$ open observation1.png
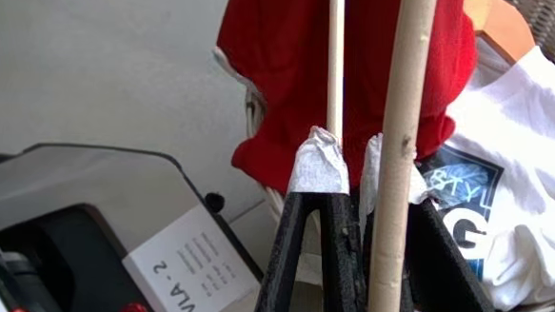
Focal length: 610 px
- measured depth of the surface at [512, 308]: 50 cm
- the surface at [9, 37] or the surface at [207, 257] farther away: the surface at [9, 37]
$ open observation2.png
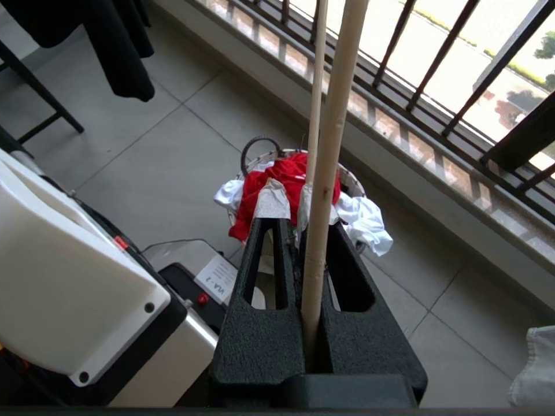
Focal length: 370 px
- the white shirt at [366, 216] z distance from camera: 96 cm
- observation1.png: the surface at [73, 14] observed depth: 99 cm
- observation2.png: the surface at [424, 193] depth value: 121 cm
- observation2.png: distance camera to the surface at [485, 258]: 124 cm
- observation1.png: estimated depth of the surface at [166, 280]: 60 cm
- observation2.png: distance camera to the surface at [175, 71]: 157 cm
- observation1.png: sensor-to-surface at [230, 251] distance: 61 cm
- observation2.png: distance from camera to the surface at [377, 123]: 117 cm
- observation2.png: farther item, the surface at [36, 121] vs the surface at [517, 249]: the surface at [36, 121]
